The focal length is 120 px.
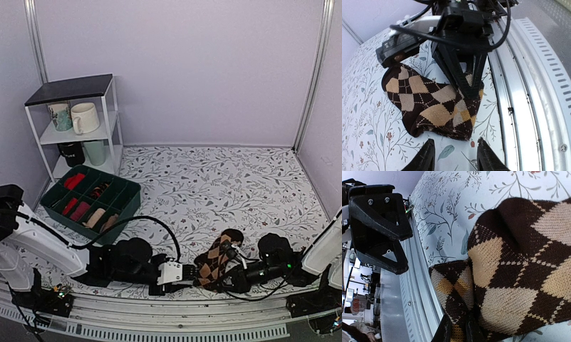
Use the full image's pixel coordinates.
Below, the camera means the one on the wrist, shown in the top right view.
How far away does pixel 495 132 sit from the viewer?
0.459 ft

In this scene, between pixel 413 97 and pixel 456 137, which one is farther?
pixel 413 97

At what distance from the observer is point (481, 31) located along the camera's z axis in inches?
5.31

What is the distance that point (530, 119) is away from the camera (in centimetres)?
13.1

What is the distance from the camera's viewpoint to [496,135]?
0.14 meters

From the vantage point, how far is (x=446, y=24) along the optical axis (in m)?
0.13

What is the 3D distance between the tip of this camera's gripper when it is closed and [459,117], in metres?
0.04

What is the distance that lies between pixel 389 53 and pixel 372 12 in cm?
64.6

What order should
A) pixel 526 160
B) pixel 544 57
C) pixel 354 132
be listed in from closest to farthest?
pixel 526 160, pixel 544 57, pixel 354 132

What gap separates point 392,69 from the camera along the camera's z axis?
0.22 meters

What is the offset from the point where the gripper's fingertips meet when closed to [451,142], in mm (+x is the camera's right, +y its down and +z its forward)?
(-5, 26, 55)

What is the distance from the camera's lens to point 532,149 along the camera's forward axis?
0.11 metres

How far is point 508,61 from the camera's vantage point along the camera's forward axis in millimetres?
189

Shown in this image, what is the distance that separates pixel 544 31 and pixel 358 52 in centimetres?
80.4

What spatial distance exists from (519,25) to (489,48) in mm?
154

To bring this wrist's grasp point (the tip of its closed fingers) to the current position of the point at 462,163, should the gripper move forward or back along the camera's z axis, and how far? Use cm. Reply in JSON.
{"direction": "forward", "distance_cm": 3.7}

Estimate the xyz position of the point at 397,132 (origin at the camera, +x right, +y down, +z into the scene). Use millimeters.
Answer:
(-100, 83, 182)

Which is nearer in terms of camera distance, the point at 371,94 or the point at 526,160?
the point at 526,160

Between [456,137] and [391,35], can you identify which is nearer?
[391,35]

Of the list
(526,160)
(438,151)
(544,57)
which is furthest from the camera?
(544,57)

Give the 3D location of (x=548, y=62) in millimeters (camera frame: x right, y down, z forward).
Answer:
(155, -35, 160)

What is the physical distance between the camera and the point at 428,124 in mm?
151

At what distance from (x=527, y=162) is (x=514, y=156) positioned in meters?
0.02

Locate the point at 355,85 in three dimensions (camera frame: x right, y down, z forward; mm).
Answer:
(-341, 7, 322)

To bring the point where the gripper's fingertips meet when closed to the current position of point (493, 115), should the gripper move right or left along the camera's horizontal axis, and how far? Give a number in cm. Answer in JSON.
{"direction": "right", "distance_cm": 5.0}

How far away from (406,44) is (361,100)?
0.27 metres
